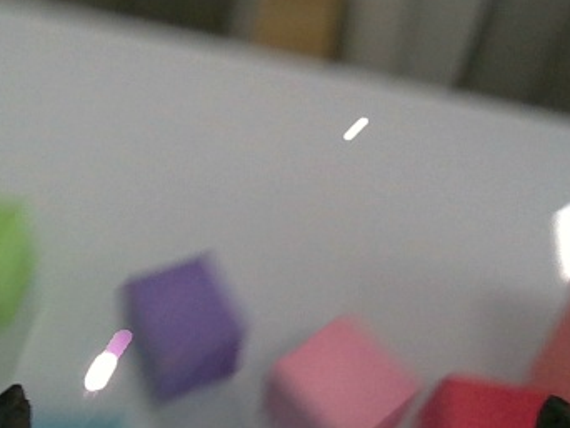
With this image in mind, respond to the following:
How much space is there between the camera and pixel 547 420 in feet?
0.324

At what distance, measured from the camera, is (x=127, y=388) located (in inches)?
16.25

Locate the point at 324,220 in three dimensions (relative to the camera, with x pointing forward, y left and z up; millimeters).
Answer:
(555, -31, -6)

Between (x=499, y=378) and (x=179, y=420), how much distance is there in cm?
21.8

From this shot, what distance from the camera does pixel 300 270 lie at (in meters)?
0.507

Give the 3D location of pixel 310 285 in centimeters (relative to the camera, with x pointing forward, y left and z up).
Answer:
(49.6, -1.9, -5.4)

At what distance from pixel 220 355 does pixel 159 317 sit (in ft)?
0.141

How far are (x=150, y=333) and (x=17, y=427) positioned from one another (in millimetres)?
290

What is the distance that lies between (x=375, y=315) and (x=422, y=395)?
0.069 meters

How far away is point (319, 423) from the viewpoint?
1.148 ft

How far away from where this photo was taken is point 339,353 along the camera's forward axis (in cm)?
38.0

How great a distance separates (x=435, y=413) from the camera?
384mm

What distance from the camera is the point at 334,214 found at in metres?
0.563

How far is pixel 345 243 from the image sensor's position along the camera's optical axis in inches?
21.16

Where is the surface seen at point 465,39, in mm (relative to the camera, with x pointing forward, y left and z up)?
(889, -229, 223)

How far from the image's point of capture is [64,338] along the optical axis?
1.420 feet
